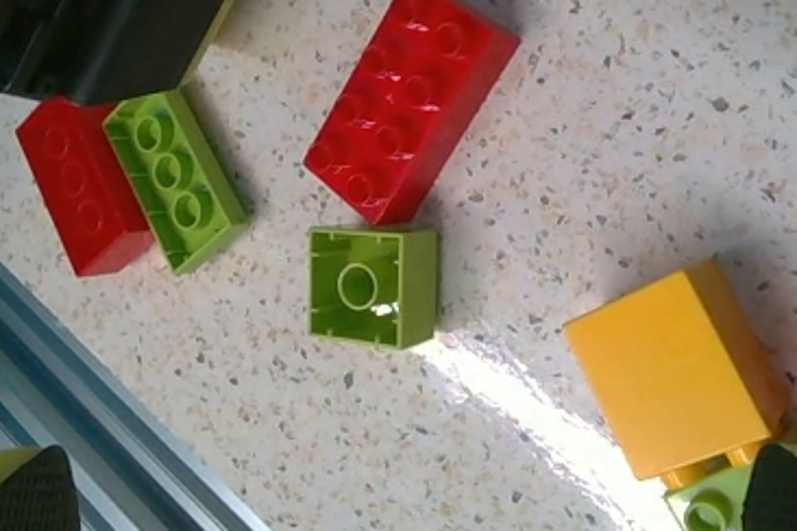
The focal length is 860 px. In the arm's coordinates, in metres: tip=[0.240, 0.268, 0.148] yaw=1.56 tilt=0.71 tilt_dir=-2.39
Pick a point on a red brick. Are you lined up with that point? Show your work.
Red brick: at (410, 99)
Spot straight below the gripper: (660, 341)
Offset right in the image ≈ -0.067 m
Offset up in the image ≈ 0.058 m
Image right, in the arm's axes = (cos(yaw), sin(yaw)) = (cos(1.56), sin(1.56)) = (0.011, 1.000)
Image up, in the arm's axes = (-sin(yaw), cos(yaw)) = (-1.000, 0.011)
Move = offset right × image right + offset up × image up = -0.067 × (0.011, 1.000) + 0.058 × (-1.000, 0.011) = (-0.059, -0.066) m
New position = tip + move = (0.240, 0.268) + (-0.059, -0.066) = (0.181, 0.202) m
Distance to move = √((-0.059)² + (-0.066)²) = 0.089 m
Lined up (within 0.02 m)? 0.089 ≥ 0.02, so no
